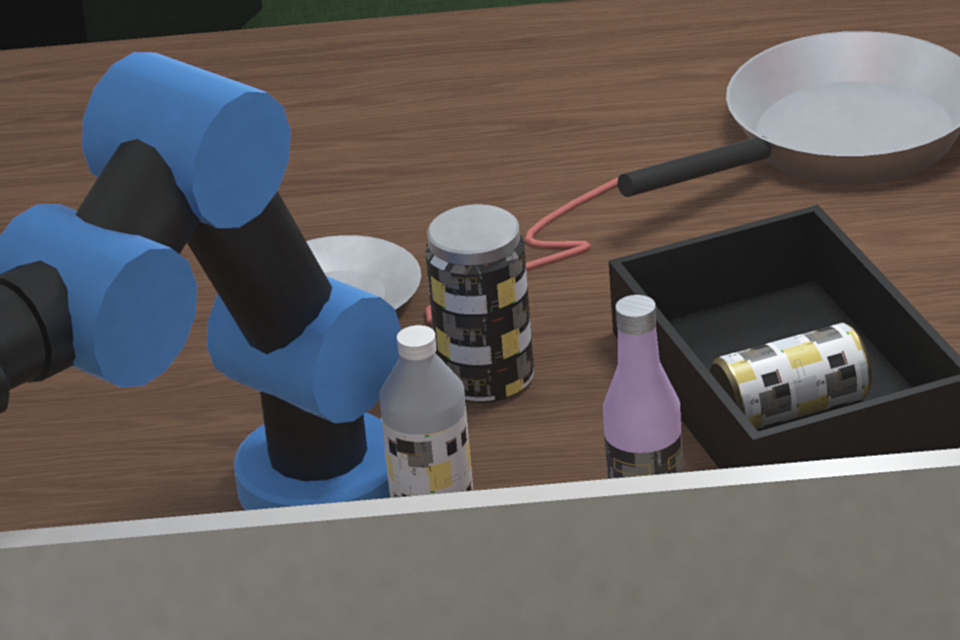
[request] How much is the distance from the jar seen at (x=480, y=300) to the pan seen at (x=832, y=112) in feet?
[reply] 1.9 ft
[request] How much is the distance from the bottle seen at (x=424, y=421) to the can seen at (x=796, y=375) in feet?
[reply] 1.1 ft
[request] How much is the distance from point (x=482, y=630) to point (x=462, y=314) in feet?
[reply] 1.4 ft
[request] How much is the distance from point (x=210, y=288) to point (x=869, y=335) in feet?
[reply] 2.0 ft
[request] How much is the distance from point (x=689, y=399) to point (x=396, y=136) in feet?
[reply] 1.9 ft
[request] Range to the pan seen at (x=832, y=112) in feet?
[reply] 10.7 ft
